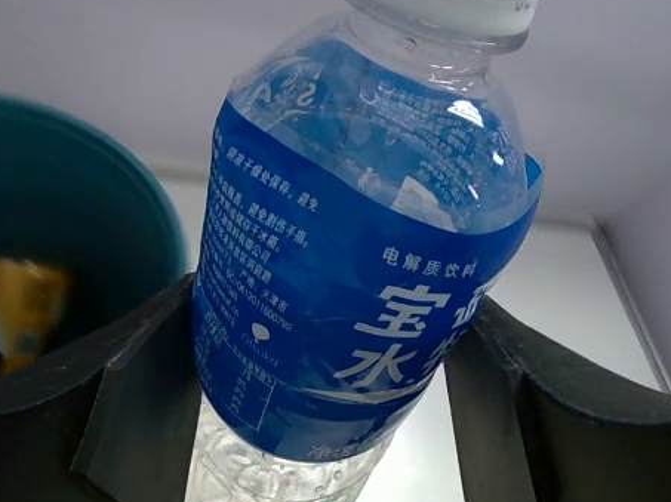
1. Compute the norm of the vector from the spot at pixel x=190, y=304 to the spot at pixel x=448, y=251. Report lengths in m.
0.058
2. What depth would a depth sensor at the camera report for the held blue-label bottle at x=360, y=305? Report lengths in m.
0.090
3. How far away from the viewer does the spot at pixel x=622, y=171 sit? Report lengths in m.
0.863
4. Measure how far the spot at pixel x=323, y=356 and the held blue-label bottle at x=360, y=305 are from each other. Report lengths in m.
0.013
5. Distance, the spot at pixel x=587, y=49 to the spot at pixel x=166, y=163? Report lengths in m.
0.522
